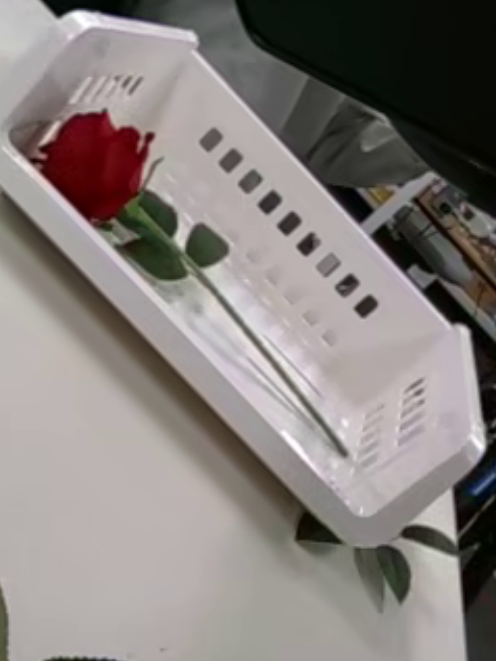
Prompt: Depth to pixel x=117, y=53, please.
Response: 0.557 meters

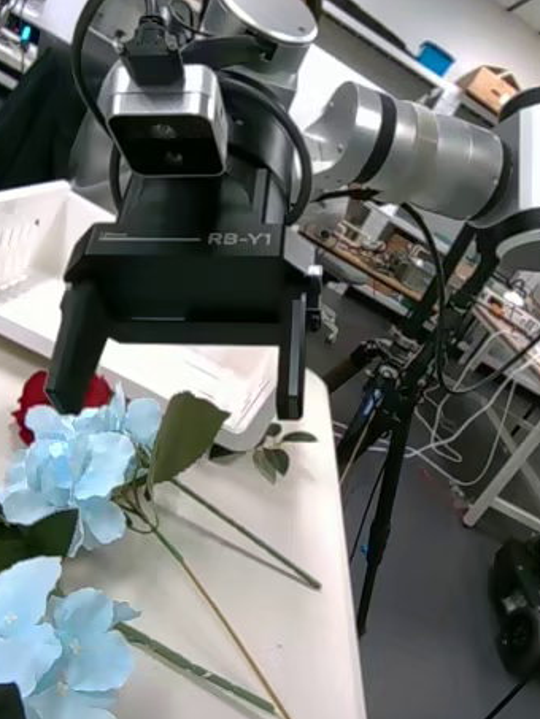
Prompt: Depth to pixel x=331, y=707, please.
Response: 0.446 meters

